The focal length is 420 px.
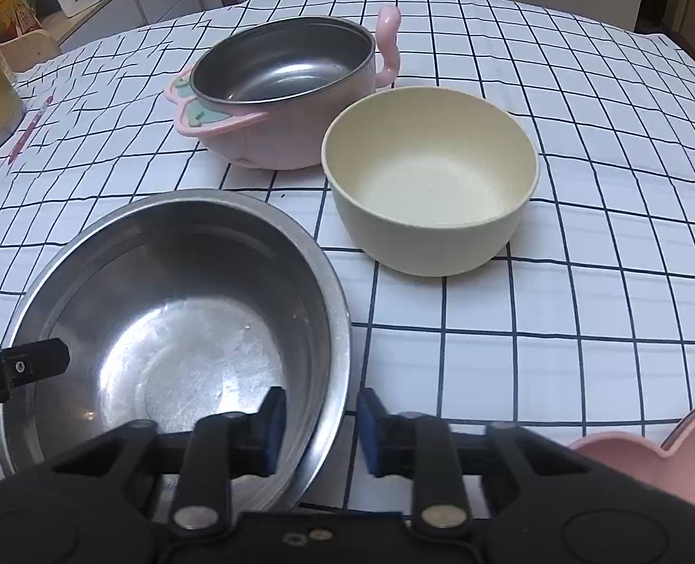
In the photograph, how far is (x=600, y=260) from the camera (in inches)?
9.07

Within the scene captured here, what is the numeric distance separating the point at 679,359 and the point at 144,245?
1.063 ft

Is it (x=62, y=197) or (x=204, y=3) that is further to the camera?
(x=204, y=3)

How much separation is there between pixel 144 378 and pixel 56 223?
190 mm

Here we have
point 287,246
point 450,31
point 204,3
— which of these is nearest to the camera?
point 287,246

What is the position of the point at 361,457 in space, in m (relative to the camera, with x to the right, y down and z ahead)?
(0.007, 0.083, 0.188)

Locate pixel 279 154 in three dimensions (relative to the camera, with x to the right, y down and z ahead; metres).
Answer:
(-0.042, -0.082, 0.258)

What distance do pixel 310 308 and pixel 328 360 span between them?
0.099ft

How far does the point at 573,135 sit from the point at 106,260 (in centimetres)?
34.8

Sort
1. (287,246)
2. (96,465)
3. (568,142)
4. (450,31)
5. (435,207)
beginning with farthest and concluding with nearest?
(450,31)
(568,142)
(435,207)
(287,246)
(96,465)

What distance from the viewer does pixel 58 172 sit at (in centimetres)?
34.0

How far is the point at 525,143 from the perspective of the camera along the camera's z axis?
209 mm

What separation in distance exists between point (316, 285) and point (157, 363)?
11.6cm

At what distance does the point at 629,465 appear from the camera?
0.123m

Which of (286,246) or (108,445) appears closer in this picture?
(108,445)

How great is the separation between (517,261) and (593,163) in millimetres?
123

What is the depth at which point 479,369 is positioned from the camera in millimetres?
205

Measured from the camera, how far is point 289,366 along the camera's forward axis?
0.206m

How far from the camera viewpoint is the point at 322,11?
0.439 metres

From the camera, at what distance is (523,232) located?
24.6 cm

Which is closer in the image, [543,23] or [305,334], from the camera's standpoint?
[305,334]

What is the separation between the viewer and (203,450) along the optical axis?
7.4 cm

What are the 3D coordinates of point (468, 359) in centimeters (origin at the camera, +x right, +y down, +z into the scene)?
(6.3, 4.0, 20.9)
